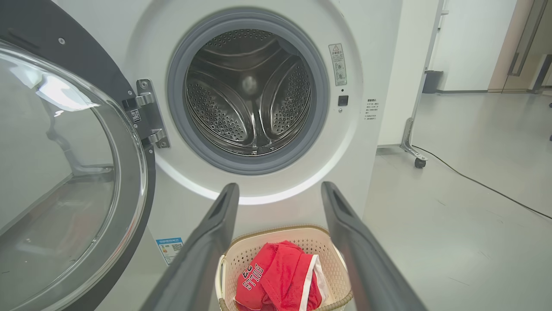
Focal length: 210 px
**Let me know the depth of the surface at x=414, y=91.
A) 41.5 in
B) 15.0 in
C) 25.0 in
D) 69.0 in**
A) 41.5 in

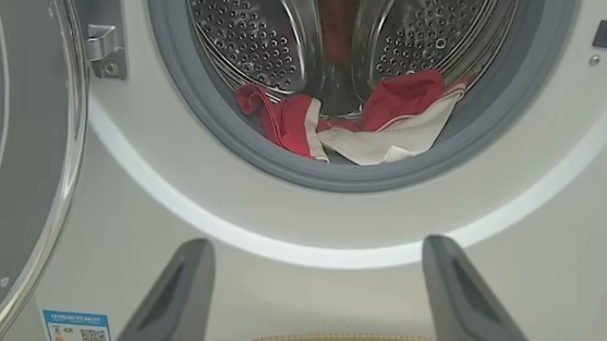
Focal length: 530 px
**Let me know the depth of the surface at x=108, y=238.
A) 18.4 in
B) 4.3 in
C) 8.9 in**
A) 18.4 in

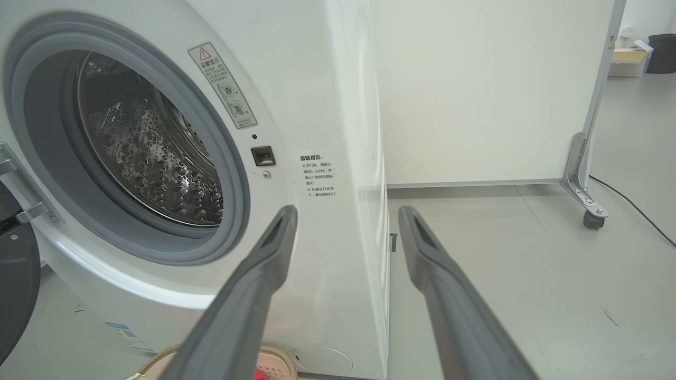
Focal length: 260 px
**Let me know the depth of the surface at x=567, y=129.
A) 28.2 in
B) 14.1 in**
A) 28.2 in

